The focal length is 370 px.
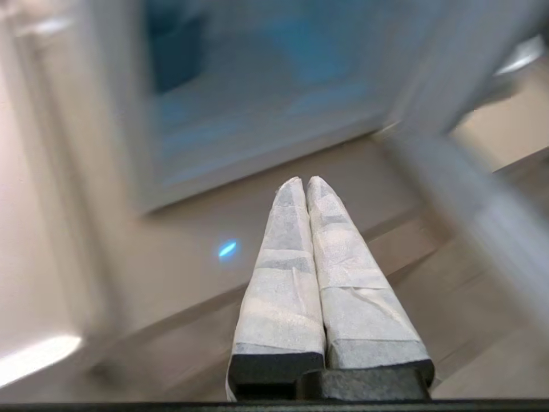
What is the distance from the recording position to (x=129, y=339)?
1.216ft

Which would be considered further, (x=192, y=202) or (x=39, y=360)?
(x=192, y=202)

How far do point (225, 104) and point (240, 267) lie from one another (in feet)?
0.732

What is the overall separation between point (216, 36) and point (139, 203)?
0.286 meters

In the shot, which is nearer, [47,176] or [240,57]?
[47,176]

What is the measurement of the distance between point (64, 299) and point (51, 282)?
0.024 m

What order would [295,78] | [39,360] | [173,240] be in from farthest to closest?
[295,78] → [173,240] → [39,360]

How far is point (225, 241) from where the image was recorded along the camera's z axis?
449 millimetres

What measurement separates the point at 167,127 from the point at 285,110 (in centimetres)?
16.1

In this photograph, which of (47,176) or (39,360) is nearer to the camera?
(39,360)

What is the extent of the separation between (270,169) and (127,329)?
26.7 centimetres

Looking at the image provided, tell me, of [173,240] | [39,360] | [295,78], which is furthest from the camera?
[295,78]

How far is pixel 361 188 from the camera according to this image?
0.527 metres

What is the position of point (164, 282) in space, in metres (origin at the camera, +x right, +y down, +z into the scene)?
(-0.120, 0.084, 0.407)

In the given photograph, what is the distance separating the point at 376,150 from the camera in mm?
572

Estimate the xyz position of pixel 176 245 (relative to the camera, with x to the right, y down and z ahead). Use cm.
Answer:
(-11.4, 4.6, 43.5)

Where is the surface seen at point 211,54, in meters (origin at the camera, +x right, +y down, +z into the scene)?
(-0.092, -0.221, 0.551)

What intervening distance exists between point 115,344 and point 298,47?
1.573 feet

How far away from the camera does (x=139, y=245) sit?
1.395 feet

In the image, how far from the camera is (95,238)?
1.373 ft

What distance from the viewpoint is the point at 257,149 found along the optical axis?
1.569ft

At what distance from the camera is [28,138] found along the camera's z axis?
18.13 inches

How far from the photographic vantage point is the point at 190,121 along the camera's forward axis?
482 mm
